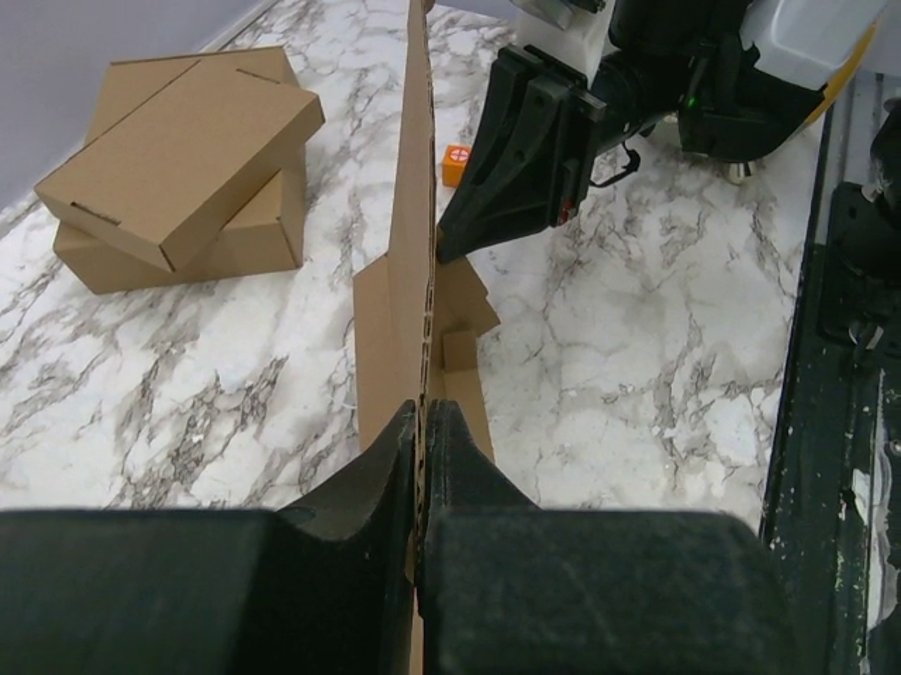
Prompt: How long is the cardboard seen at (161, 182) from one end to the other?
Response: about 207 millimetres

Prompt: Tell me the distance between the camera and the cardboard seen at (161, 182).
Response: about 426 millimetres

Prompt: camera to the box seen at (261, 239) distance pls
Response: about 462 millimetres

